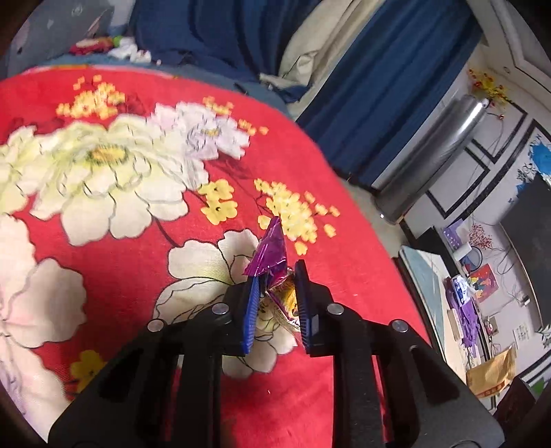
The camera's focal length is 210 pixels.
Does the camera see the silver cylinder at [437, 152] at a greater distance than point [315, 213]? Yep.
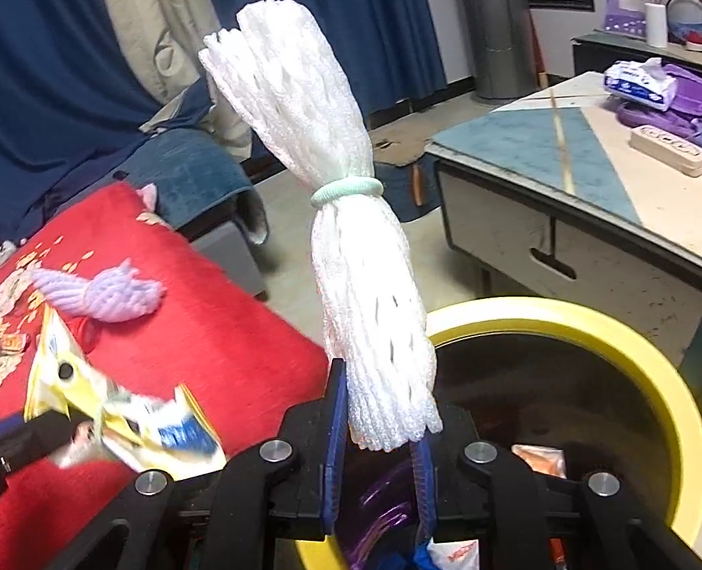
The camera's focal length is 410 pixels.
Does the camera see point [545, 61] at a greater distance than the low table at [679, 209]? Yep.
